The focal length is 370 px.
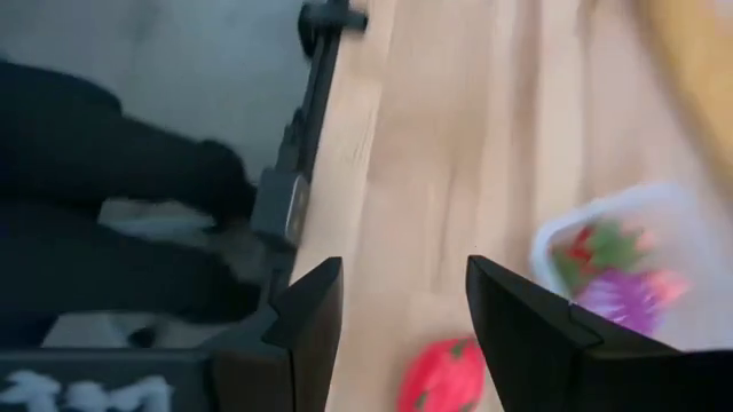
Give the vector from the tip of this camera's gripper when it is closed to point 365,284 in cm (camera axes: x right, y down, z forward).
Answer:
(-1.2, 3.9, 17.1)

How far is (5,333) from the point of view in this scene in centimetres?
53.9

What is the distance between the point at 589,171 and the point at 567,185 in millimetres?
25

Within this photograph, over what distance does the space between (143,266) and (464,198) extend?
0.514m

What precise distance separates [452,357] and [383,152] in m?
0.164

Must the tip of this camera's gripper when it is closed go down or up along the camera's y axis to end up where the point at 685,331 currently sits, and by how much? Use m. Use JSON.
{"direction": "down", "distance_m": 0.076}

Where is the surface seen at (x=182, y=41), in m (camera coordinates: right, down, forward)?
(-0.629, -0.566, 1.249)

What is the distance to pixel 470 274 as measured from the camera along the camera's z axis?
0.103 metres

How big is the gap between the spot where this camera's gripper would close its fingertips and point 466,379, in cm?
15.4

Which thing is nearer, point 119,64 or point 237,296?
point 237,296

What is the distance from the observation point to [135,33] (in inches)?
49.17

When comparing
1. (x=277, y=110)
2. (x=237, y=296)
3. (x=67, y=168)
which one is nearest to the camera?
(x=67, y=168)

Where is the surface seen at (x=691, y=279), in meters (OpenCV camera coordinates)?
(0.257, 0.057, 0.292)

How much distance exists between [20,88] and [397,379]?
671mm

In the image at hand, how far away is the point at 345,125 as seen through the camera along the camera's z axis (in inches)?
12.28

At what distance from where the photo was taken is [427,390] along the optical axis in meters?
0.225

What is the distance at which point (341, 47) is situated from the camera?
331mm

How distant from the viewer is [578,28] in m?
0.347

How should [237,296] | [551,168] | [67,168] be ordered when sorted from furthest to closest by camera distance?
[237,296]
[67,168]
[551,168]

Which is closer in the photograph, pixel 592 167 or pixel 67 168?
pixel 592 167

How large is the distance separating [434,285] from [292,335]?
23.2cm

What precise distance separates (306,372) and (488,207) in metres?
0.257

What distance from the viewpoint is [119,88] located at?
47.05 inches

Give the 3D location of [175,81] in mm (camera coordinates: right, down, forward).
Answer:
(-632, -416, 1210)

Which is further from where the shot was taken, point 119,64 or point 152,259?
point 119,64

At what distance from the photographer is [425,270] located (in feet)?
0.933

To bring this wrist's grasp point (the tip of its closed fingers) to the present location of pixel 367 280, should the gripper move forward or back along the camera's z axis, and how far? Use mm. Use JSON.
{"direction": "forward", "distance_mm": 171}
